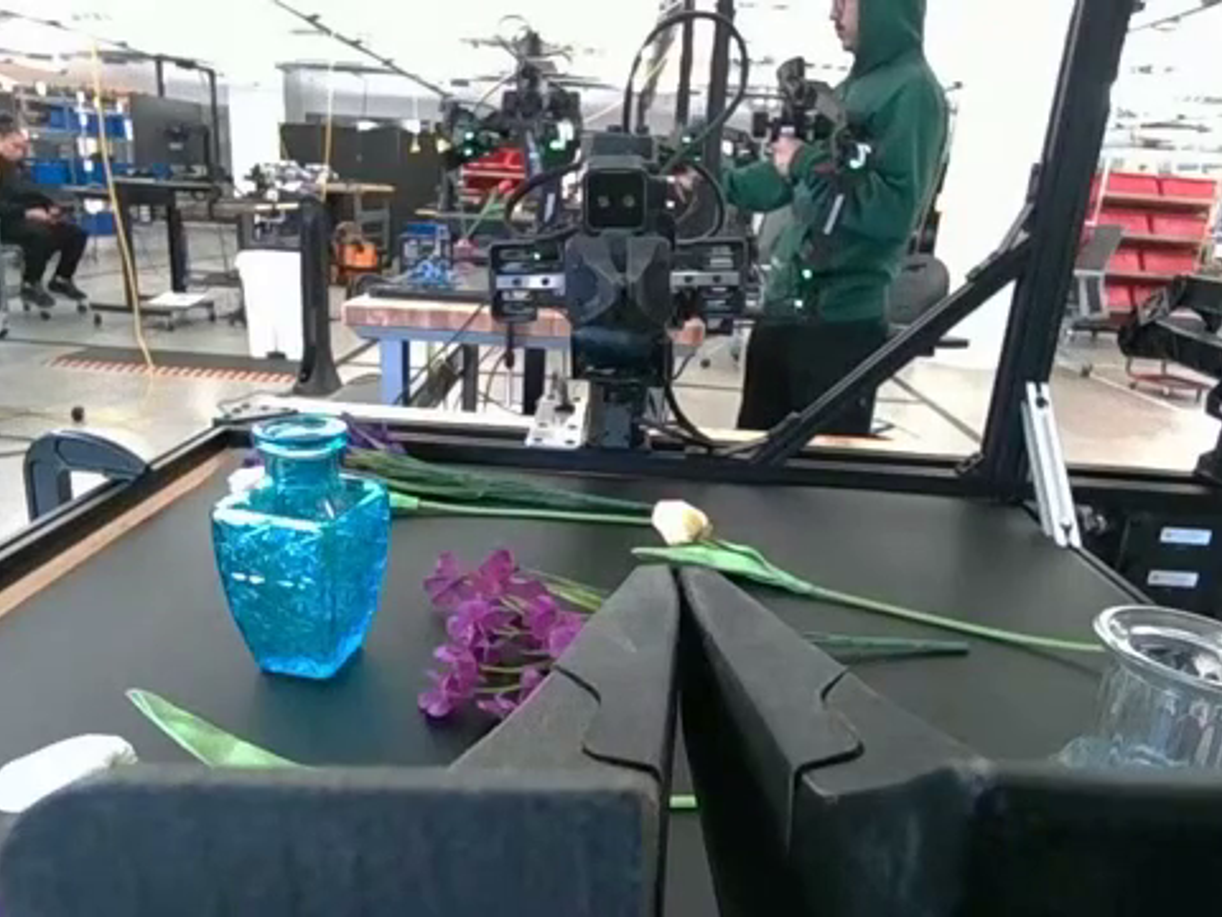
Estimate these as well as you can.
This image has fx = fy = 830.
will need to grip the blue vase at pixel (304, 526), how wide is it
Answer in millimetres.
To fit around the blue vase at pixel (304, 526), the fingers should spread 82 millimetres.
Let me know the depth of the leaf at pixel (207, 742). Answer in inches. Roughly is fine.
In this image, the depth of the leaf at pixel (207, 742) is roughly 13 inches.
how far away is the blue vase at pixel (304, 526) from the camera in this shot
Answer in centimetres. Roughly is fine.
From the viewpoint of this photo, the blue vase at pixel (304, 526) is 39 centimetres away.
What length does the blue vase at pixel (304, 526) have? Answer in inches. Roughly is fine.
In the real world, the longest dimension of the blue vase at pixel (304, 526) is about 5 inches.
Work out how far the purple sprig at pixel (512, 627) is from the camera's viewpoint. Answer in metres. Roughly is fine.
The distance from the camera to the purple sprig at pixel (512, 627) is 0.44 metres.
